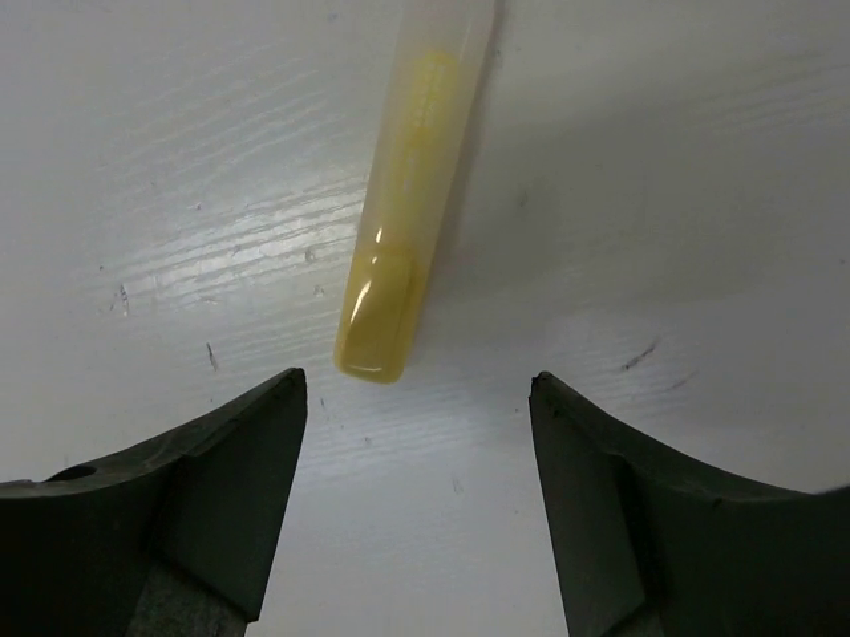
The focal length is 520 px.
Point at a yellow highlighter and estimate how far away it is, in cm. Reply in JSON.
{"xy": [444, 39], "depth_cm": 14.3}
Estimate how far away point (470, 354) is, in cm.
17.5
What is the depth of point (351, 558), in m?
0.210
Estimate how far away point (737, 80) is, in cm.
14.0
